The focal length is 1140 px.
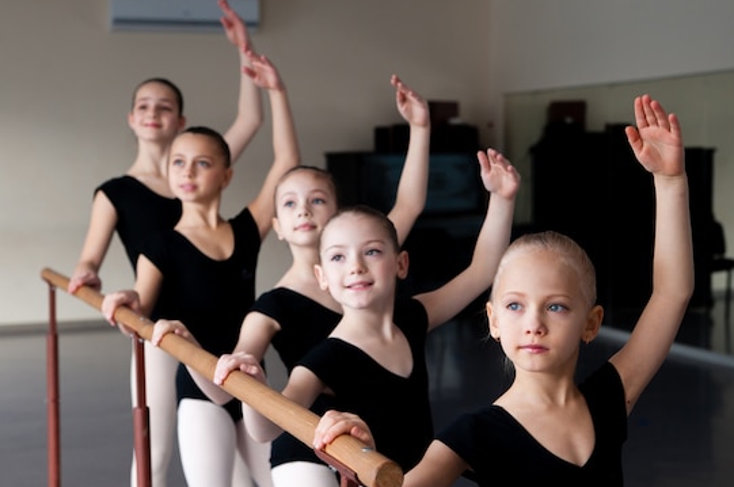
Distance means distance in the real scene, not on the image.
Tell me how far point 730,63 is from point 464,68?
342cm

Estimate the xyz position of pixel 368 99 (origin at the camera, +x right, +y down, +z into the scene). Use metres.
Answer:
(0.01, -1.26, 10.06)

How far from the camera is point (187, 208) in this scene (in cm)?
306

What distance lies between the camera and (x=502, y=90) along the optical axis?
33.9ft

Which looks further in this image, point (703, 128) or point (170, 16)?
point (170, 16)

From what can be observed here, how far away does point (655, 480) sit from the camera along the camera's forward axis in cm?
469

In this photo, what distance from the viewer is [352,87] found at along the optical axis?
10.0 m

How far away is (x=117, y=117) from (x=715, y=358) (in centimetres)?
500

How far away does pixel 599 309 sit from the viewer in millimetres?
1764

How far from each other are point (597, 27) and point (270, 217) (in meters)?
6.14

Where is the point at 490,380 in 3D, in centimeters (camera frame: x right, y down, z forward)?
(74, 82, 681)

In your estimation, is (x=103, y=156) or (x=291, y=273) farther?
(x=103, y=156)

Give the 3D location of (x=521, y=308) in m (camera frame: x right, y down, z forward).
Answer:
(0.23, 0.10, 1.69)

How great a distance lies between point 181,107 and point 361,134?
6472mm

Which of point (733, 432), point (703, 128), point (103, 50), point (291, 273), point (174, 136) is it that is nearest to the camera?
point (291, 273)

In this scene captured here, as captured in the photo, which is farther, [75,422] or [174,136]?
[75,422]

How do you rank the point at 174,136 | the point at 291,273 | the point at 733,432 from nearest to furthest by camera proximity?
the point at 291,273
the point at 174,136
the point at 733,432

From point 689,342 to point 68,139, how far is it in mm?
5034

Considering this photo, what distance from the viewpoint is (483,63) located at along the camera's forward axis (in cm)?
1055

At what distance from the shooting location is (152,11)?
914cm

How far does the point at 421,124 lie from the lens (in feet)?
9.41

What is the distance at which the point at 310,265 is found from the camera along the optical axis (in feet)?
8.47

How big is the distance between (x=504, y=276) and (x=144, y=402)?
3.48ft
